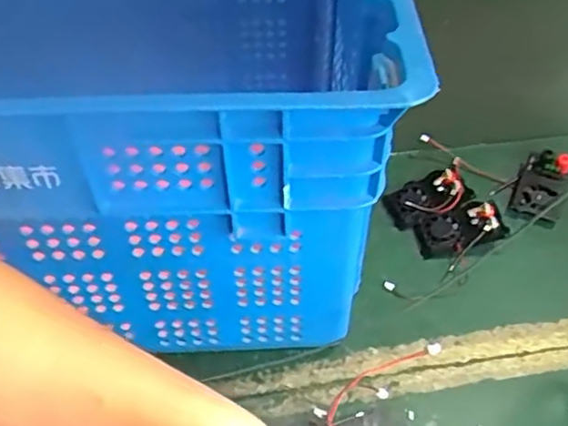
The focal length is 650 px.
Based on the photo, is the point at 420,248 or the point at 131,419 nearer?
the point at 131,419

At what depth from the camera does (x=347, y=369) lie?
60.3 centimetres

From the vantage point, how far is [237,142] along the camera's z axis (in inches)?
15.90

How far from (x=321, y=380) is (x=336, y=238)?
17.4 cm

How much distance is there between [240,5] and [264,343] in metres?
0.392

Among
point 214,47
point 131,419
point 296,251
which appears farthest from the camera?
point 214,47

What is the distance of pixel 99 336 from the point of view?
1.154ft

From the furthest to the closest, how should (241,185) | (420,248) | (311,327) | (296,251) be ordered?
(420,248)
(311,327)
(296,251)
(241,185)

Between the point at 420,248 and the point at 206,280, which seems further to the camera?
the point at 420,248

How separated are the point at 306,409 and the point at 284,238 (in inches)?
7.29

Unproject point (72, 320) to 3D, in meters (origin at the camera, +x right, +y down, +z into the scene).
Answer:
(-0.112, 0.057, 0.348)

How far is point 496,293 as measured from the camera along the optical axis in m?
0.685

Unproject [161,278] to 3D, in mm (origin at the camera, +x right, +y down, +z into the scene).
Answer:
(-97, 53, 520)

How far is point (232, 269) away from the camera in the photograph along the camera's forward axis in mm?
514

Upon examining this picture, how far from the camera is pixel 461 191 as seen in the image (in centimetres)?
71.6

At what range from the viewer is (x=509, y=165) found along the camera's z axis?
82.5 cm

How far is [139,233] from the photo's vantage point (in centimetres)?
47.7

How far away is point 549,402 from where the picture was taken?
1.876 feet

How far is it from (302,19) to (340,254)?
0.359m

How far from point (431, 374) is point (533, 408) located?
3.63 inches

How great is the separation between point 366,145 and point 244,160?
0.259 ft

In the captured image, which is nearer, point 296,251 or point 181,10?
point 296,251

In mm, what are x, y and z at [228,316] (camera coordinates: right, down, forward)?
(-49, 90, 565)
